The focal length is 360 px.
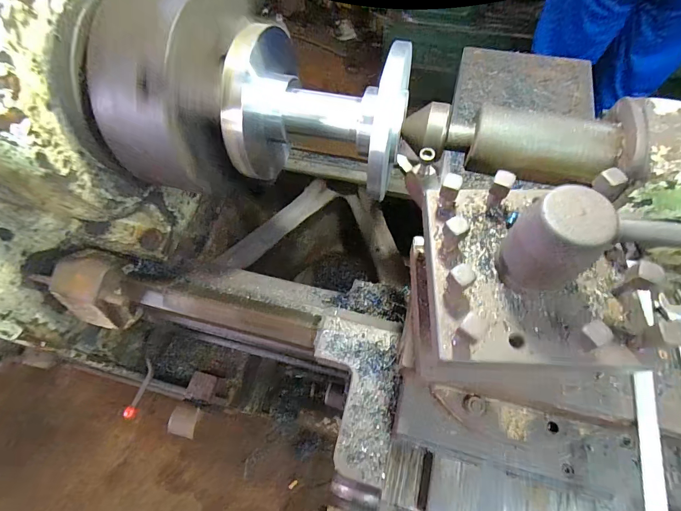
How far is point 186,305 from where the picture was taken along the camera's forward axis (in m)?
0.56

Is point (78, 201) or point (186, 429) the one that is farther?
point (186, 429)

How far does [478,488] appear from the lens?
38.1cm

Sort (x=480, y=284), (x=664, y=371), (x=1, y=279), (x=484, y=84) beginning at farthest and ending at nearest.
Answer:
(x=484, y=84) > (x=1, y=279) > (x=664, y=371) > (x=480, y=284)

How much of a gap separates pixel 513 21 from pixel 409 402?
168.1 centimetres

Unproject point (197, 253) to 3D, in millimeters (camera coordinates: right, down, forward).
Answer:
(-273, -3, 686)

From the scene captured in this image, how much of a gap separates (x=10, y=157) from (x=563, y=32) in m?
1.55

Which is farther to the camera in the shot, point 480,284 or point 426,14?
point 426,14

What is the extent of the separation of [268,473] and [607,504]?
3.552 feet

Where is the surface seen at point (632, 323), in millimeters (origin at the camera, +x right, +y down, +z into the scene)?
(194, 45, 240)

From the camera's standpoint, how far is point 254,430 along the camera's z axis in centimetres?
125.0

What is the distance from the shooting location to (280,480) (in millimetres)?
1199

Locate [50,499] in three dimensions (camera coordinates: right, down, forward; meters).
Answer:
(-1.020, 0.859, 1.268)

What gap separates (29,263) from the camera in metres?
0.55

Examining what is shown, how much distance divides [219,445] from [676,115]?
1423mm

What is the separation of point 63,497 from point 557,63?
1.92 metres

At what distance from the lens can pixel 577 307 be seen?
247mm

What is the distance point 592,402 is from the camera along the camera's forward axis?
12.81 inches

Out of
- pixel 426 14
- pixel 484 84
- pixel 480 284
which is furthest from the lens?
pixel 426 14

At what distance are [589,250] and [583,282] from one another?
67 mm

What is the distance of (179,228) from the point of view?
2.013 ft

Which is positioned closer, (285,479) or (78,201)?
(78,201)

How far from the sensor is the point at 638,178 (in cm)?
32.4
